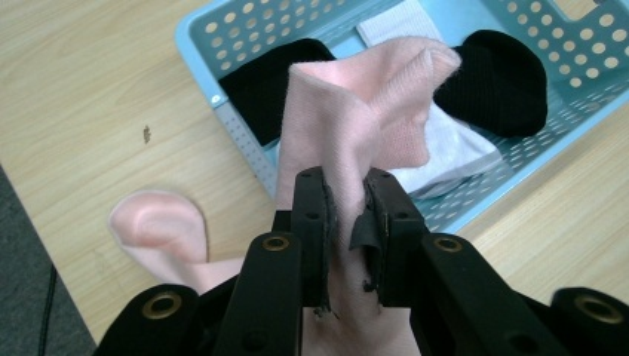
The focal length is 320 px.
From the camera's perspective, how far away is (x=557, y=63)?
0.294m

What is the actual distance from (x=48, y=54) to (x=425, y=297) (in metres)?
0.366

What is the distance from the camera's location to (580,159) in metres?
0.301

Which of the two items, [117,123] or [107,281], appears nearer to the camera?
[107,281]

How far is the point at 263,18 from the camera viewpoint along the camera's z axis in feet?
0.815

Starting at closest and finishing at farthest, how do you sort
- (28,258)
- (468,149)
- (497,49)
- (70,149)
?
(468,149) → (70,149) → (497,49) → (28,258)

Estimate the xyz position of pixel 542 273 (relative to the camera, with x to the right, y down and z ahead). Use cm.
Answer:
(19.9, 8.3, 27.8)

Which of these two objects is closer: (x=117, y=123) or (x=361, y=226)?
(x=361, y=226)

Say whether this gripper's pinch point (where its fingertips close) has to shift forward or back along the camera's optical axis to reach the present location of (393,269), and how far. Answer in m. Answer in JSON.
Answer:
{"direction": "back", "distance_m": 0.035}

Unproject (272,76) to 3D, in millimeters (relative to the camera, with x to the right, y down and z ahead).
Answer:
(-38, -91, 286)

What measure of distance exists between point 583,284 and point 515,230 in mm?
74

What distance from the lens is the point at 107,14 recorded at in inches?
11.68

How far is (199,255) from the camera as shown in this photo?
0.261m

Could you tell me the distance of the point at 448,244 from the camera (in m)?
0.074

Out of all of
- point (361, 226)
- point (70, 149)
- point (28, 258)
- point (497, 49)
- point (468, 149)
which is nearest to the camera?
point (361, 226)

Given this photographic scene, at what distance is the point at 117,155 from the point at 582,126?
0.352 m

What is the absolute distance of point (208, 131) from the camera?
0.282m

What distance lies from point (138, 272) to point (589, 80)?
1.361 feet

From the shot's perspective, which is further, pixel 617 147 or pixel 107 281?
pixel 617 147

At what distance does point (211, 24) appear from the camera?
223mm

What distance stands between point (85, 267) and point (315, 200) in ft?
0.851

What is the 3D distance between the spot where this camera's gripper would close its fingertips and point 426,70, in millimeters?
50

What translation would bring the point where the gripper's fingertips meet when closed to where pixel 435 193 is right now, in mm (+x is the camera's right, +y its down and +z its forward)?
(92, 5, 158)

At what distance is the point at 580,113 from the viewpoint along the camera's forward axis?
0.787 feet

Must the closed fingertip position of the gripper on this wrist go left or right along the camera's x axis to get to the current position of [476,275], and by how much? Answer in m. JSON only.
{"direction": "right", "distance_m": 0.022}

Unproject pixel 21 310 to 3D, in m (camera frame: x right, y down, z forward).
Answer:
(-0.748, 0.339, 0.818)

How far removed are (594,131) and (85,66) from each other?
478 mm
